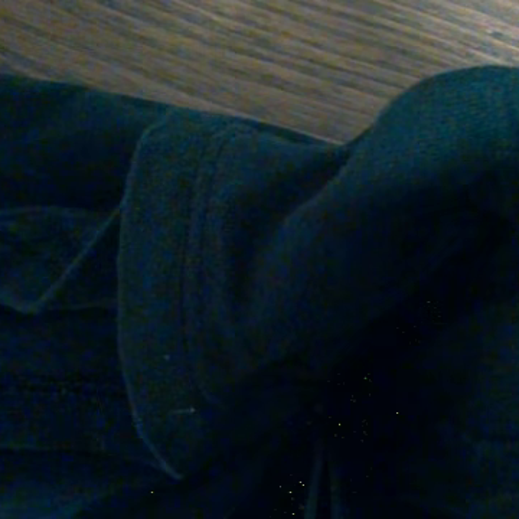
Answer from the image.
what's the forward distance to the garment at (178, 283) from the fingertips along the approach axis
About 9 mm.
Gripper aimed at the garment, within 23 mm? (Y/N)
N
